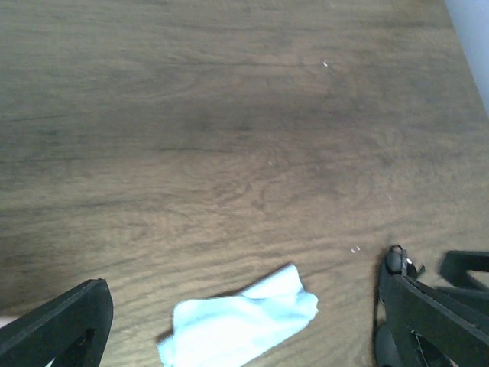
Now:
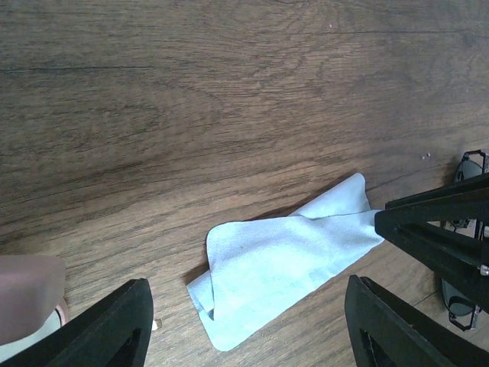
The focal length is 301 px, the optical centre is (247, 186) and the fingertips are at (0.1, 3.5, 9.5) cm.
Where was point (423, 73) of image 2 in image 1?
[348, 188]
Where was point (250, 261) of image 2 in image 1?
[205, 328]
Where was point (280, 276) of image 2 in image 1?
[227, 340]
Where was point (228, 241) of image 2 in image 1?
[189, 314]
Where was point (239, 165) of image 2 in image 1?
[200, 260]
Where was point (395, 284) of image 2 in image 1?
[332, 356]
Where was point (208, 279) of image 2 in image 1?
[172, 340]
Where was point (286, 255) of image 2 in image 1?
[232, 325]
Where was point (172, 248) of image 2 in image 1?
[149, 317]
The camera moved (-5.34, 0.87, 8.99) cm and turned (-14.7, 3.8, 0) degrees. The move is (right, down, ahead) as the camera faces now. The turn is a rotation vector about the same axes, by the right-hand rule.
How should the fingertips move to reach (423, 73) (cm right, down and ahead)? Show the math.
In image 1: (348, 188)
Lens distortion: small
With the camera's turn undone = (348, 188) rotated by (14.7, -3.8, 0) degrees = (329, 110)
Parallax in x = 329 - 423 = -94 px
Pixels from centre = 329 - 247 = 82 px
Depth = (focal length * move right - pixels from centre * move ahead) / parallax = (301 * (-5.34) - 82 * 8.99) / (-94) = (-1607.34 - 737.18) / (-94) = -2344.52 / (-94) = 24.9 cm
Right of the camera ~ 14.8 cm
Down from the camera ~ -9.5 cm
Offset = (right, down, depth) - fingertips = (14.8, -9.5, 24.9) - (0.1, 3.5, 9.5) = (14.7, -13.0, 15.4) cm
Between the fingers? no
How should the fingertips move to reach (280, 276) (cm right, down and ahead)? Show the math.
In image 1: (227, 340)
Lens distortion: small
With the camera's turn undone = (227, 340) rotated by (14.7, -3.8, 0) degrees = (209, 253)
Parallax in x = 209 - 280 = -71 px
Pixels from centre = 209 - 247 = -38 px
Depth = (focal length * move right - pixels from centre * move ahead) / parallax = (301 * (-5.34) - (-38) * 8.99) / (-71) = (-1607.34 - (-341.62)) / (-71) = -1265.72 / (-71) = 17.8 cm
Right of the camera = (x - centre x) * depth / focal length = (280 - 247) * 17.8 / 301 = 2.0 cm
Down from the camera = (y - centre y) * depth / focal length = (276 - 186) * 17.8 / 301 = 5.3 cm
Offset = (right, down, depth) - fingertips = (2.0, 5.3, 17.8) - (0.1, 3.5, 9.5) = (1.9, 1.8, 8.3) cm
Between the fingers? no
